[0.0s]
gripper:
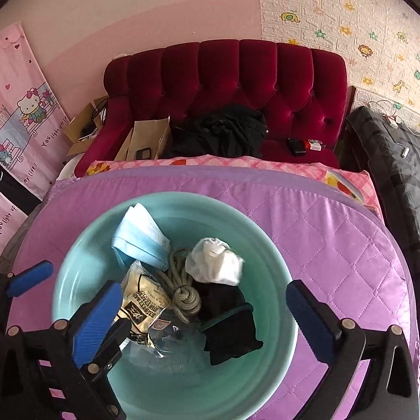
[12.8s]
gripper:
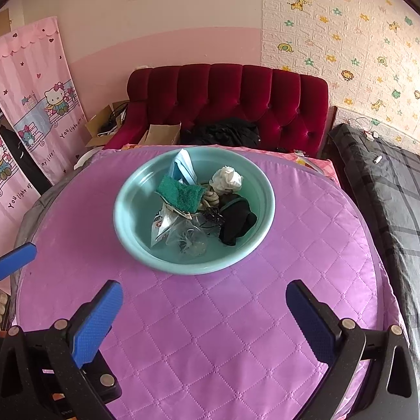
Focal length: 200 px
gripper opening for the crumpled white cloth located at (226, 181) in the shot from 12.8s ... 5.6 centimeters
